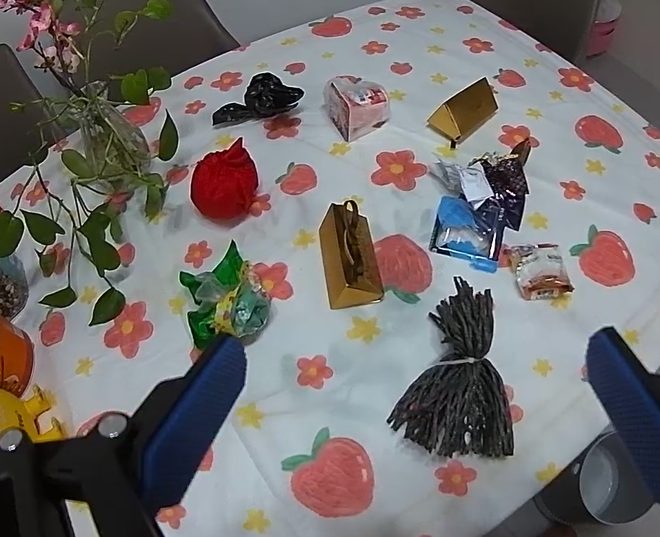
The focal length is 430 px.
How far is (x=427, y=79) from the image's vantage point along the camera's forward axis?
58.8cm

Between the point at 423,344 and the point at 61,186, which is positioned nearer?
the point at 423,344

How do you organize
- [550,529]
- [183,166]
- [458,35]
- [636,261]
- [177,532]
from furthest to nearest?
[550,529] > [458,35] > [183,166] > [636,261] > [177,532]

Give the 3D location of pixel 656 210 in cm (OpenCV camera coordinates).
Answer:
(42.1, -6.5, 42.7)

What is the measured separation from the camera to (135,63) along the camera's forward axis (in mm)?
908

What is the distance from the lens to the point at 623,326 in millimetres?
368

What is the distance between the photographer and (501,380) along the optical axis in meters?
0.34

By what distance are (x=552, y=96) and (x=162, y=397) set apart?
0.66 meters

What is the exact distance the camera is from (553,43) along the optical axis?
96.9cm

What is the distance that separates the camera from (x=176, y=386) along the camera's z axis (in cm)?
9.7

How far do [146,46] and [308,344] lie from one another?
36.04 inches

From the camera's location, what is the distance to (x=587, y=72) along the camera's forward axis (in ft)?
5.37

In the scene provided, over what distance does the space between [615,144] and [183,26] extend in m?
1.02

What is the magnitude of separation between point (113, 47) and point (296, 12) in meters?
0.60

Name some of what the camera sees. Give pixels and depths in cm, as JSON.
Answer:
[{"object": "grey bin", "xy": [610, 481], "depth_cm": 82.9}, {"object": "red crumpled ball", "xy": [225, 184], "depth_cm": 44.1}, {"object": "orange snack bag", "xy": [542, 272], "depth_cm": 39.2}, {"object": "pink box", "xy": [356, 108], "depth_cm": 49.8}, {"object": "flowered tablecloth", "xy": [482, 46], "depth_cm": 62.5}, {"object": "black bag", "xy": [261, 98], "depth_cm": 54.6}]

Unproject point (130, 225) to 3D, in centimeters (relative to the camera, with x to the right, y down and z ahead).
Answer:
(-26.6, -4.8, 51.2)

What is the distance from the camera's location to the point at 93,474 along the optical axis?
0.07 metres

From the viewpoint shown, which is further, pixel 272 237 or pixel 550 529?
pixel 550 529
